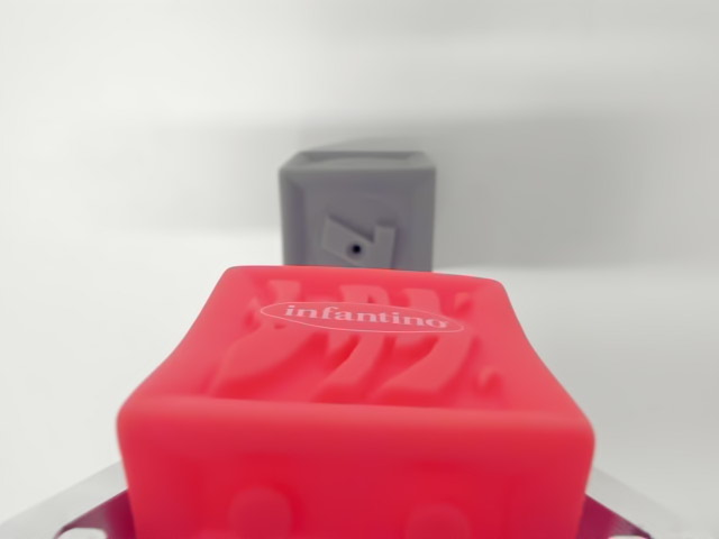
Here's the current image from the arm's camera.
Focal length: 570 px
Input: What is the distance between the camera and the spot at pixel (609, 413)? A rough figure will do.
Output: 28 centimeters
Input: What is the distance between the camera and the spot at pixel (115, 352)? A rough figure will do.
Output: 27 centimeters
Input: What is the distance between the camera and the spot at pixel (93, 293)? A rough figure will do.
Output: 26 centimeters
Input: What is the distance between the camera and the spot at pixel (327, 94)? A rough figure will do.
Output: 23 centimeters
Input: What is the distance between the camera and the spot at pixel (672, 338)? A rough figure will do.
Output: 27 centimeters
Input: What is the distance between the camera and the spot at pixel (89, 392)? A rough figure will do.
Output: 28 centimeters
